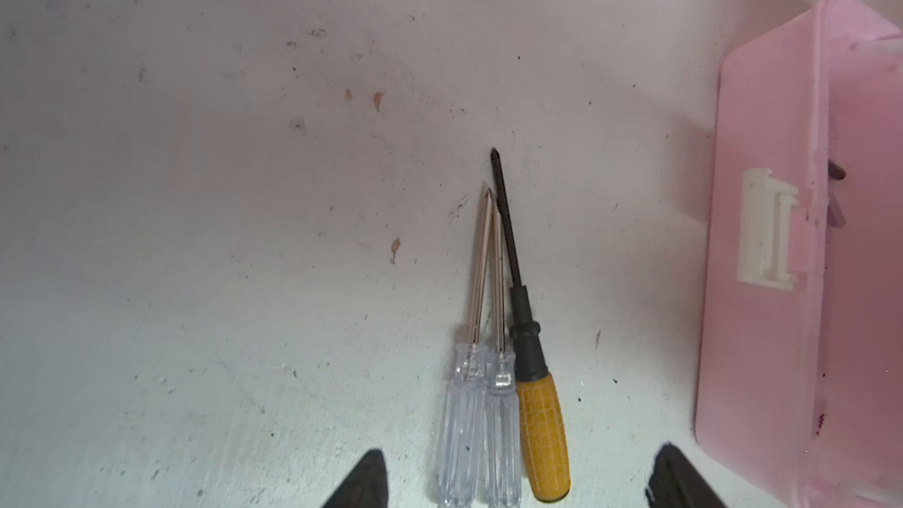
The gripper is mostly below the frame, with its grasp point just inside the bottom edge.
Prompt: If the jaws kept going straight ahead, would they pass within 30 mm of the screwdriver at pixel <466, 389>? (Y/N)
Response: N.

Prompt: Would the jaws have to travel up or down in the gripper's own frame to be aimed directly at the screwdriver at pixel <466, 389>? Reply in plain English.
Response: Move down.

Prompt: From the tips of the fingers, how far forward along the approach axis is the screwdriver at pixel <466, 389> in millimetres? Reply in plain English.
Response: Close to 88 mm.

